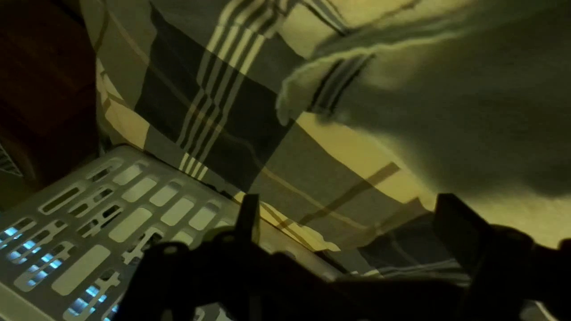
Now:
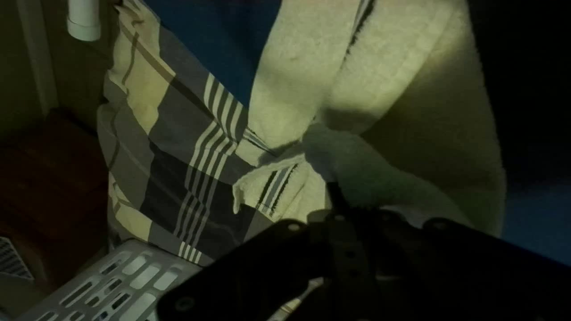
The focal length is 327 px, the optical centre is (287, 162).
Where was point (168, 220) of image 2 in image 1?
[171, 125]
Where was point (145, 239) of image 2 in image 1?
[140, 146]
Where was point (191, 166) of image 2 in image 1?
[208, 51]
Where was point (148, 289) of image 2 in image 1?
[143, 203]
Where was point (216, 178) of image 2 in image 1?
[242, 73]
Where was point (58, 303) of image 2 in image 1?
[36, 209]
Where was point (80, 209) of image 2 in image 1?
[69, 108]
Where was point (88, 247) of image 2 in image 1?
[79, 150]
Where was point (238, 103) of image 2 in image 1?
out of view
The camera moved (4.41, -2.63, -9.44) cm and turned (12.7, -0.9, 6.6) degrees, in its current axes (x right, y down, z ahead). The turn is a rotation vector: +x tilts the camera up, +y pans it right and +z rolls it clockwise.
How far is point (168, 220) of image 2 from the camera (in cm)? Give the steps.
Same point in image 1: (171, 125)
Lens distortion: small
With the camera's turn undone = (171, 125) rotated by (-12.7, 0.9, -6.6) degrees = (177, 211)
Shift in x = 177 - 168 = 9 px, too small to triangulate
Estimated depth ≈ 45.8 cm
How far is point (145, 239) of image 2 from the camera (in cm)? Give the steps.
Same point in image 1: (140, 146)
Lens distortion: small
With the camera's turn undone = (140, 146) rotated by (-12.7, 0.9, -6.6) degrees = (147, 236)
Shift in y = 236 - 239 = -3 px, too small to triangulate
Estimated depth ≈ 58.8 cm
